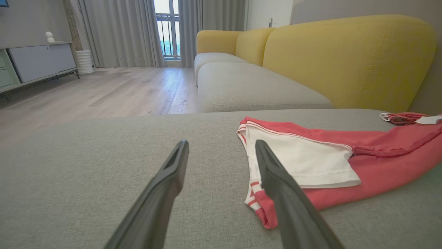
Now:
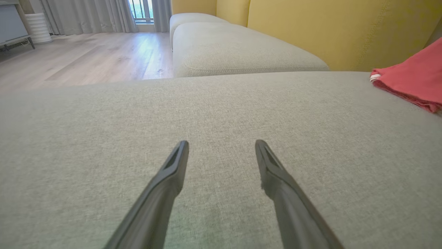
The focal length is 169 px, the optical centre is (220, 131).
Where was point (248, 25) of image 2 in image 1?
[263, 65]
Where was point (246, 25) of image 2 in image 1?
[261, 65]
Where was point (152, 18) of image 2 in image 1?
[179, 55]
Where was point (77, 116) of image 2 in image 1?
[148, 138]
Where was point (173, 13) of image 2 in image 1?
[198, 52]
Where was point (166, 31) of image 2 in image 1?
[190, 67]
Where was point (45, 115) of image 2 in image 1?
[127, 136]
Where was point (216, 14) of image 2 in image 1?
[235, 53]
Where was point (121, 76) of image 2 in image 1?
[151, 105]
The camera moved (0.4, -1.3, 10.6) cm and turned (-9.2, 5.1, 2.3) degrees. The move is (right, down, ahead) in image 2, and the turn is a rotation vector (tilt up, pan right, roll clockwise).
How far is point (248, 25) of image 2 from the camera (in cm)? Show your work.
Same point in image 1: (263, 65)
Lens distortion: small
Without the rotation = (263, 65) rotated by (9.2, -5.1, -2.3) degrees = (247, 31)
Disparity in y = 31 − 25 = 6 px, too small to triangulate
Depth ≈ 134.1 cm
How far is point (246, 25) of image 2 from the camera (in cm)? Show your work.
Same point in image 1: (261, 65)
Lens distortion: small
Without the rotation = (261, 65) rotated by (9.2, -5.1, -2.3) degrees = (245, 31)
Disparity in y = 31 − 25 = 6 px, too small to triangulate
Depth ≈ 141.7 cm
